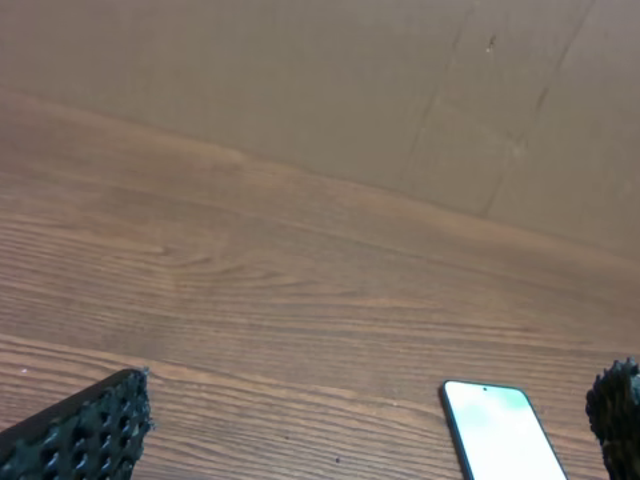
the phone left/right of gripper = Right
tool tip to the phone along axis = 5 in
